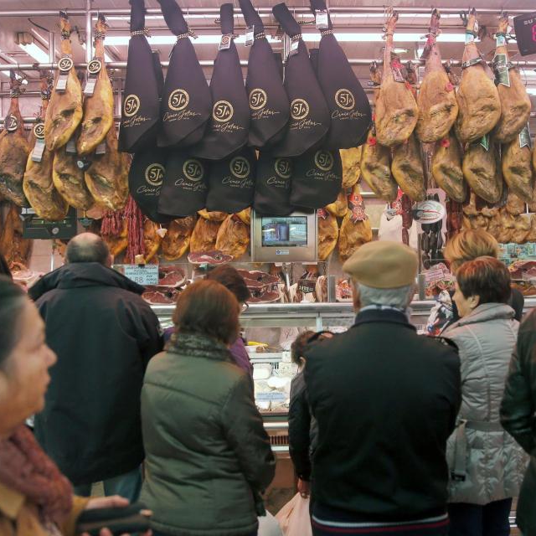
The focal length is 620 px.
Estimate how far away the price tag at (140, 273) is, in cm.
404.3
